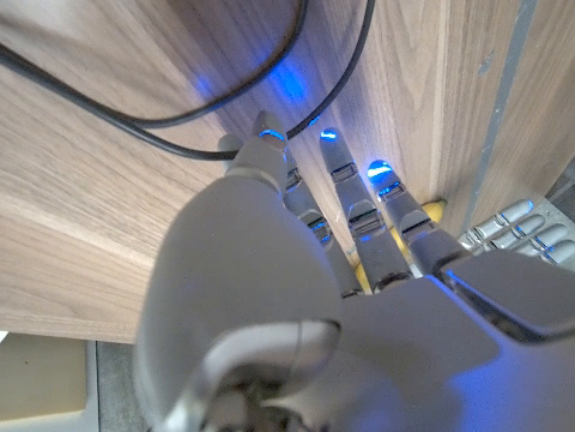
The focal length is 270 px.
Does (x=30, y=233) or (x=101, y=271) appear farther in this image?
(x=101, y=271)

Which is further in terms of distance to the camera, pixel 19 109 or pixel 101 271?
pixel 101 271

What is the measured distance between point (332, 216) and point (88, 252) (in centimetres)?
22.3

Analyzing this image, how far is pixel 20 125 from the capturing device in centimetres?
12.3

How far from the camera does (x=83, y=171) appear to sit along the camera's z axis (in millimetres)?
148

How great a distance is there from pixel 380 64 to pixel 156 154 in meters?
0.162

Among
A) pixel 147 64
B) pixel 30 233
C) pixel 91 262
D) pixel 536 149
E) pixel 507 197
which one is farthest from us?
pixel 507 197

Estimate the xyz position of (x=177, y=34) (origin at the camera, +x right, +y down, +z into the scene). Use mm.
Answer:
(-53, -80, 130)

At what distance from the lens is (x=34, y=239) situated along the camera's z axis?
0.161 metres

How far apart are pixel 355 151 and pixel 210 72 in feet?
0.470

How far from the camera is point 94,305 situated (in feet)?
0.724

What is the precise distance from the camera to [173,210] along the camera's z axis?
0.638 ft

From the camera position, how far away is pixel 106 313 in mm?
234

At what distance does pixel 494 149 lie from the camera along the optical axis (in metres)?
0.372

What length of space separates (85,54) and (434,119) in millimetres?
275

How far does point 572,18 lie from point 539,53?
0.097 ft

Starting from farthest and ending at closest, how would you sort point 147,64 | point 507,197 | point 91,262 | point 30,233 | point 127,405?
point 127,405 > point 507,197 > point 91,262 > point 30,233 > point 147,64

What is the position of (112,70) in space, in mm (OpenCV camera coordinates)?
(-83, -63, 126)

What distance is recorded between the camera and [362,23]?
16.9cm

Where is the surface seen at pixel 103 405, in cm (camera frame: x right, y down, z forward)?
(-72.6, 68.6, 99.6)

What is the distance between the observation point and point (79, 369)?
3.285 ft

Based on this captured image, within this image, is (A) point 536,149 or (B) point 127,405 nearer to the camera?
(A) point 536,149

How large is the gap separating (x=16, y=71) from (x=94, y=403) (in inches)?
51.60
